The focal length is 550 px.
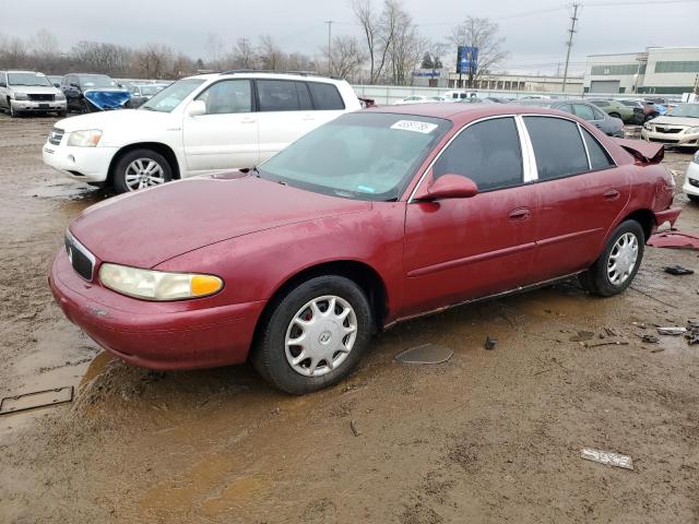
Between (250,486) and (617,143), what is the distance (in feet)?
13.9

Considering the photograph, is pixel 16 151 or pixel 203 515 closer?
pixel 203 515

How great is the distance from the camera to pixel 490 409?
310 cm

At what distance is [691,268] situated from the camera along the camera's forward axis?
5.82 metres

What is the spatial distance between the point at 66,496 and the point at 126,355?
2.17 ft

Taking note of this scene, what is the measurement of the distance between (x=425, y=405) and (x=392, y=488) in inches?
28.3

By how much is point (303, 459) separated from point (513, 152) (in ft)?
8.38

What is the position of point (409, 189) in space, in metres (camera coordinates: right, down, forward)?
(0.36, -0.44, 3.35)

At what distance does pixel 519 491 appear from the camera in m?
2.47

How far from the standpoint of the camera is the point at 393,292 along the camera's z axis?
3.31m

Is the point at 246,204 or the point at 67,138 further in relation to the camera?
the point at 67,138

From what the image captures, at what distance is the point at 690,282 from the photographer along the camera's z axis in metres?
5.36

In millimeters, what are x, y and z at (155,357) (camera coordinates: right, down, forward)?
(-941, 464, 2689)

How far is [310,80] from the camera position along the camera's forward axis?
8484 millimetres

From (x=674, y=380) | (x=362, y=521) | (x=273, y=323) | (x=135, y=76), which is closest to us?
(x=362, y=521)

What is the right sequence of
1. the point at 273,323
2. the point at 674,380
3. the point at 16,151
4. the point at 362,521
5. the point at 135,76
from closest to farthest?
the point at 362,521 → the point at 273,323 → the point at 674,380 → the point at 16,151 → the point at 135,76

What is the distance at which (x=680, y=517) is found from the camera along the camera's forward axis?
92.4 inches

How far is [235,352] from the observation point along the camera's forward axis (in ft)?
9.34

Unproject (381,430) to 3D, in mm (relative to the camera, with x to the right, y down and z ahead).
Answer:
(168, 877, 2881)

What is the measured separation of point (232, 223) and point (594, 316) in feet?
10.1

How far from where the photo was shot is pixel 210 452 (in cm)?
270

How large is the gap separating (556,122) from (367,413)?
2.74 metres

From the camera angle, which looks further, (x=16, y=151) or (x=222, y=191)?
(x=16, y=151)
